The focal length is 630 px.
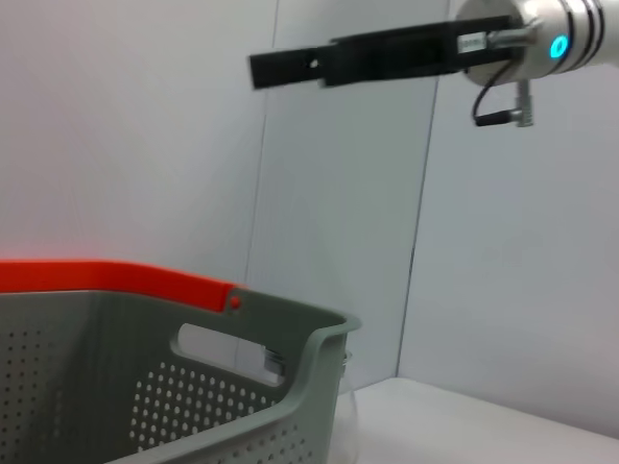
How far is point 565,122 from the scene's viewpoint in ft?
2.852

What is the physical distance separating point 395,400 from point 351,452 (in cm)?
25.3

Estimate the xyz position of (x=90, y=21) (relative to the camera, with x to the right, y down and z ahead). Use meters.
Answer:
(-0.165, -0.159, 0.484)

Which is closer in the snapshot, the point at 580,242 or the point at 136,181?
the point at 136,181

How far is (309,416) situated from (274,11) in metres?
0.439

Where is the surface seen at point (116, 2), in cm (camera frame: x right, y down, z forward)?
(-15.0, -17.9, 50.0)

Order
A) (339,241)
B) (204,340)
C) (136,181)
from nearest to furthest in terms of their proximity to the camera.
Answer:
1. (136,181)
2. (204,340)
3. (339,241)

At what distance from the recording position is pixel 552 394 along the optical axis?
34.61 inches

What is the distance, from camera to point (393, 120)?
87.1 cm

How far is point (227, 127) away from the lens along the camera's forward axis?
615mm

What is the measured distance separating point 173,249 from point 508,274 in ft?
1.720

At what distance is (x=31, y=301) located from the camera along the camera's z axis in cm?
47.2

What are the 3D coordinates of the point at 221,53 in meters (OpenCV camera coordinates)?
(-0.082, -0.167, 0.596)

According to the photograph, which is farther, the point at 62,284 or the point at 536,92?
the point at 536,92

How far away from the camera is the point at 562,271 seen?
873 millimetres

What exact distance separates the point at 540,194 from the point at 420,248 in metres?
0.192

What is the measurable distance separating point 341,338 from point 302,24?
42.6 centimetres

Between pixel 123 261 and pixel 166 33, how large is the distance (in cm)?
19.6

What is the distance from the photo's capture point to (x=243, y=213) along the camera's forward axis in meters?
0.652

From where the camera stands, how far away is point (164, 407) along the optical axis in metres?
0.500

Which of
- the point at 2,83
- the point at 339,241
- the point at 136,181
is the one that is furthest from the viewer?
the point at 339,241

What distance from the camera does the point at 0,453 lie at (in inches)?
18.34
